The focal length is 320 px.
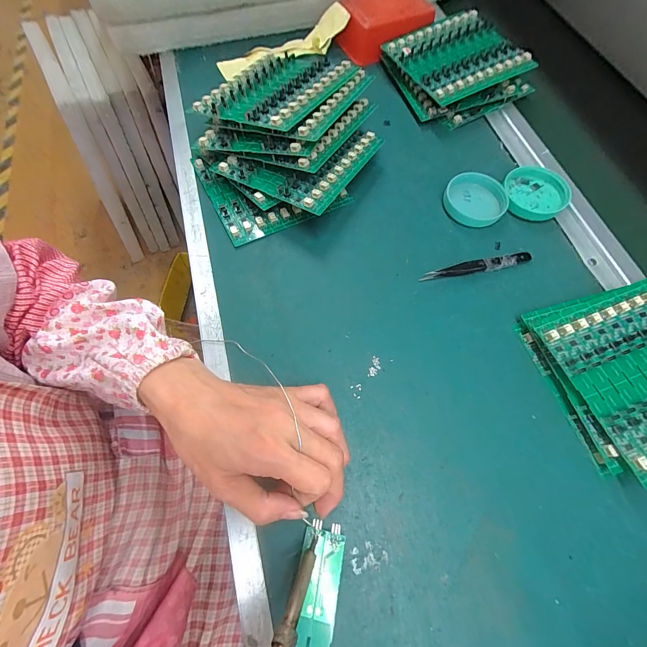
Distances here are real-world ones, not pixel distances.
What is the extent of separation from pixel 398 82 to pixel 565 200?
0.265 metres

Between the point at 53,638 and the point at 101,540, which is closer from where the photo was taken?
the point at 53,638

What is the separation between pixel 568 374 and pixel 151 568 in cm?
42.0

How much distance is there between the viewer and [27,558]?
0.189 meters

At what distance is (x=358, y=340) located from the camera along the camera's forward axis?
29.7 centimetres

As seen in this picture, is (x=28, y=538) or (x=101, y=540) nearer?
(x=28, y=538)

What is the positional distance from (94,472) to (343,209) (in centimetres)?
34.1

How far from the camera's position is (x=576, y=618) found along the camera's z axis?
0.737ft

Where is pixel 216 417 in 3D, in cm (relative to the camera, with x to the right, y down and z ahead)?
(-7.0, 6.1, 20.9)

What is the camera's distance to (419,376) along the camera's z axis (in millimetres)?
285

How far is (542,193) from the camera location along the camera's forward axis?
369 mm

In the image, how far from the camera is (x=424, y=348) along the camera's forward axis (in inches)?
11.68

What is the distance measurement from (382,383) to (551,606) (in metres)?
0.182

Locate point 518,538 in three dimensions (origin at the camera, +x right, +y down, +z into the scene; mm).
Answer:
(141, 156, 241)

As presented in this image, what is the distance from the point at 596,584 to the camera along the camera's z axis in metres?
0.235

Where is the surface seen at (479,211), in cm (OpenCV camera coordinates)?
(16.9, -12.3, 35.7)

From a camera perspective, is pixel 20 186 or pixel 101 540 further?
pixel 20 186

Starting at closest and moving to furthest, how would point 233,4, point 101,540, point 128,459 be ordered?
point 101,540 < point 128,459 < point 233,4

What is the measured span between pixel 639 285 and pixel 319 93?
347 mm

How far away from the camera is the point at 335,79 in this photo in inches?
13.19

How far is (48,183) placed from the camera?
1465mm

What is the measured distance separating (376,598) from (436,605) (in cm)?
4.1

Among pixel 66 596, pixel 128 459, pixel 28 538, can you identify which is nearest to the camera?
pixel 28 538
